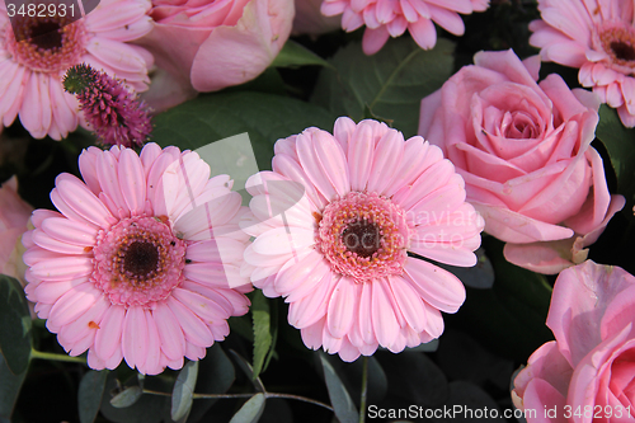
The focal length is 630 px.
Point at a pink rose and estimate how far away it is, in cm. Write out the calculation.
Pixel: (523, 158)
Edge pixels: (470, 66), (584, 257)
Size in pixels = √((584 - 470)² + (257 - 66)²) = 222 px
Physical size ≈ 8.8 cm
Depth = focal length × physical size / size in pixels = 630 × 8.8 / 222 = 25.0 cm
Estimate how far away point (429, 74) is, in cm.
30.3
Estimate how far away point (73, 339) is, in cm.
22.1
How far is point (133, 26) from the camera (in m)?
0.258
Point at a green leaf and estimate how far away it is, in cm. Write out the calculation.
Pixel: (239, 121)
Edge pixels: (155, 125), (335, 116)
Size in pixels = √((335 - 155)² + (125 - 116)²) = 180 px
Physical size ≈ 8.0 cm
Depth = focal length × physical size / size in pixels = 630 × 8.0 / 180 = 28.0 cm
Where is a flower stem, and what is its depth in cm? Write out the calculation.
Pixel: (248, 395)
Edge pixels: (144, 391), (332, 407)
Size in pixels = √((332 - 144)² + (407 - 391)²) = 189 px
Physical size ≈ 7.2 cm
Depth = focal length × physical size / size in pixels = 630 × 7.2 / 189 = 24.0 cm
